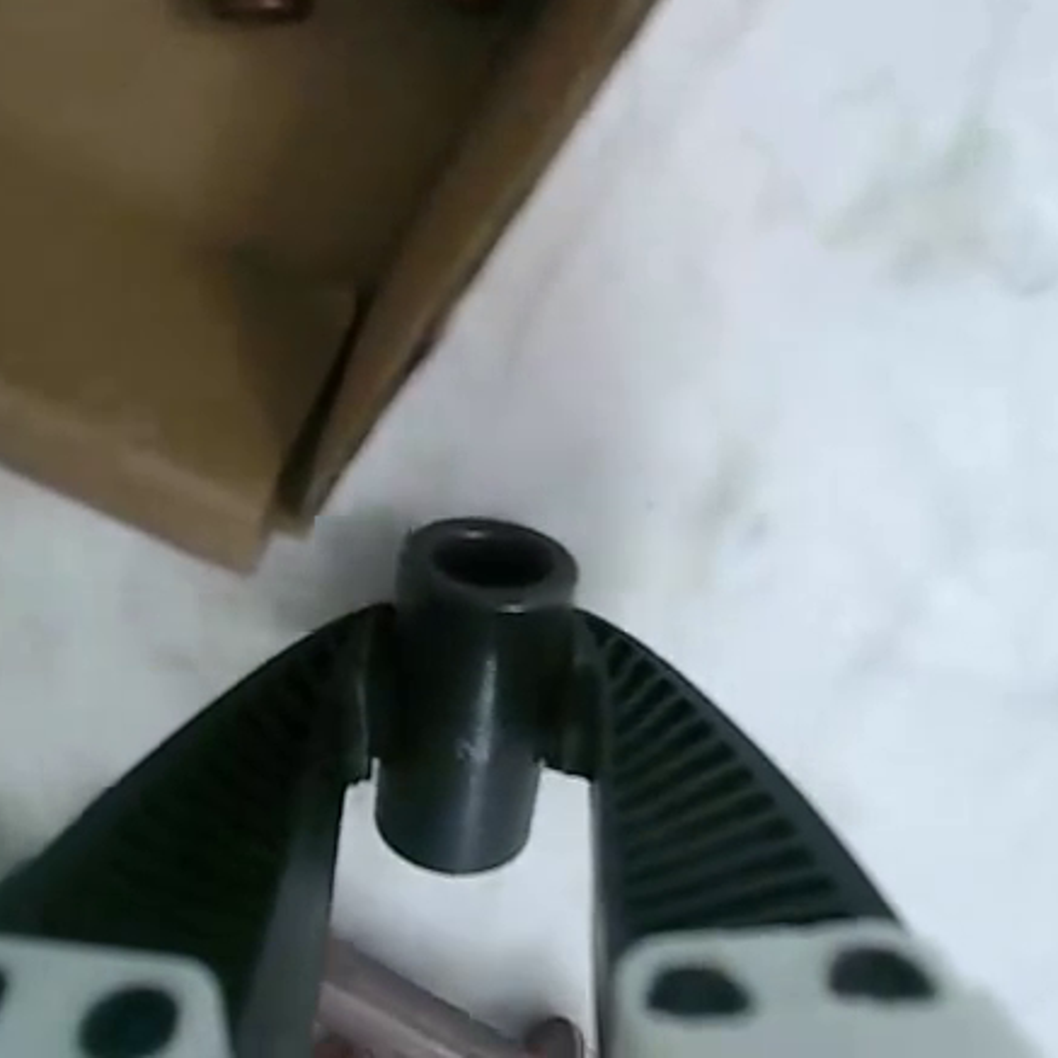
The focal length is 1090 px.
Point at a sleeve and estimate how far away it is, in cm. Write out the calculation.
Position in the image: (475, 734)
Edges: (483, 519), (483, 872)
Size in the image = 872 - 519 = 353 px
Actual size ~ 4.0 cm
Depth = focal length * actual size / size in the image = 1090 * 4.0 / 353 = 12.4 cm
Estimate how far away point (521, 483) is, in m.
0.117
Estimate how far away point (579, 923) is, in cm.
14.5
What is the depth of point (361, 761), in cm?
11.1
